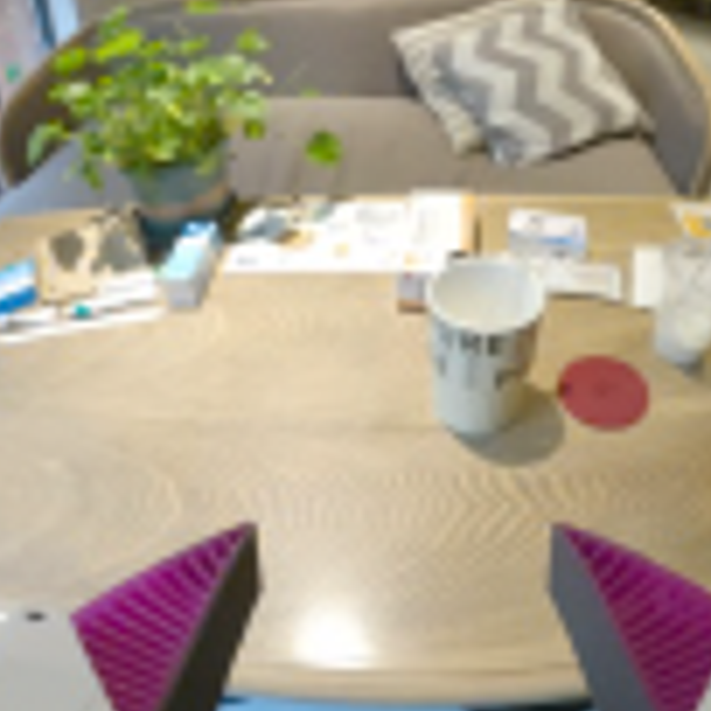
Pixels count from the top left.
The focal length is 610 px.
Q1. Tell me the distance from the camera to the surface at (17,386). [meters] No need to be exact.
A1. Somewhere near 0.6 m.

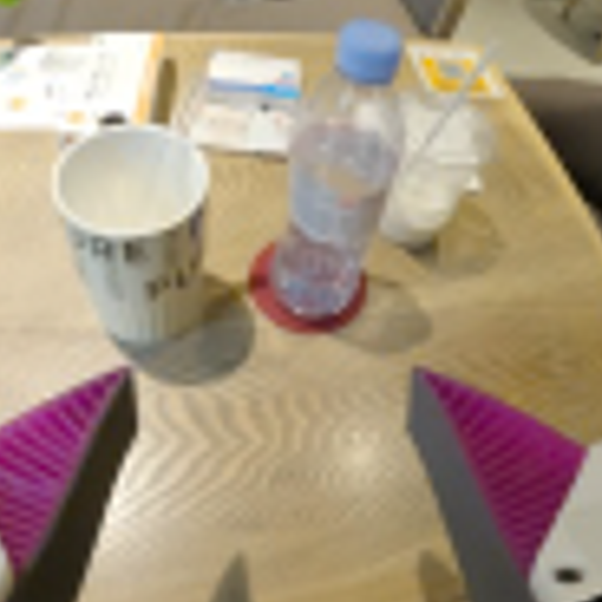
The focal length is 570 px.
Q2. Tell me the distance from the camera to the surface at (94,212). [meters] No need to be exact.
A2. Somewhere near 0.3 m.

